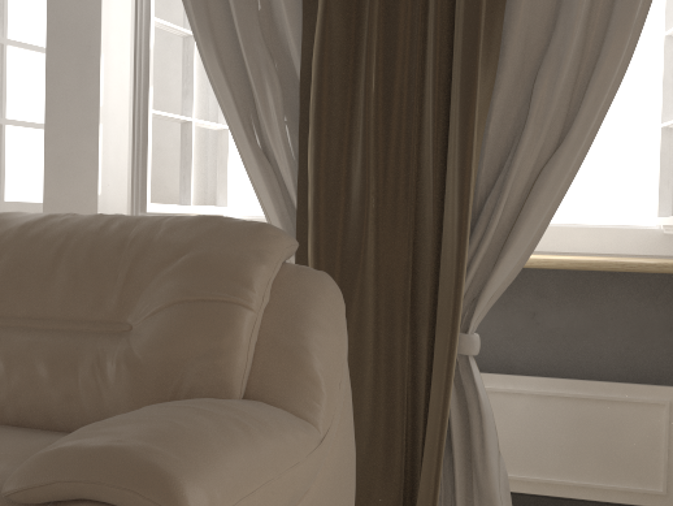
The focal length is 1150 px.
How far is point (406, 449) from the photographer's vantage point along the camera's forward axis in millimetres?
2955

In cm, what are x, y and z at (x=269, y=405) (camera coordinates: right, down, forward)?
(-13, 30, 225)

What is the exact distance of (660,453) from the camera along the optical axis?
3.38m

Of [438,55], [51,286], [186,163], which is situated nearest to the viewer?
[51,286]

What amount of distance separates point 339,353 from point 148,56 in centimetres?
132

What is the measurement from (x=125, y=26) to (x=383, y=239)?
1.36 metres

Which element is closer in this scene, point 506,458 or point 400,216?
point 400,216

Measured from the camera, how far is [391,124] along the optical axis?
2903 mm

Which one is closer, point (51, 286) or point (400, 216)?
point (51, 286)

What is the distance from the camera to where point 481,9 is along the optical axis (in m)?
2.78

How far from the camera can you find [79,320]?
2.38 m

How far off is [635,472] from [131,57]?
2.13 metres

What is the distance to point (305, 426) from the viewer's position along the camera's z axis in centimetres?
223

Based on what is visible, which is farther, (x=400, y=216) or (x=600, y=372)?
(x=600, y=372)

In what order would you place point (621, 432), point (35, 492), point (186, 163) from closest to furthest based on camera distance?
point (35, 492) → point (621, 432) → point (186, 163)

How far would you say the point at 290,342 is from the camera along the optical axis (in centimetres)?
233

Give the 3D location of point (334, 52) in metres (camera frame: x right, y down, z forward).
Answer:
(-0.01, -0.50, 2.87)

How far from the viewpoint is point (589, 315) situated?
11.6 ft

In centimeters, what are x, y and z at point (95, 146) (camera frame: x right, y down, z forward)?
(-76, -34, 361)

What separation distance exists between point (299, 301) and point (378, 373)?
0.56 metres

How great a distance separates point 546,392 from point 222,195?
1275 mm

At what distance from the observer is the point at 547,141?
9.41 ft

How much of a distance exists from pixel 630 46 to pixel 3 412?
168 centimetres
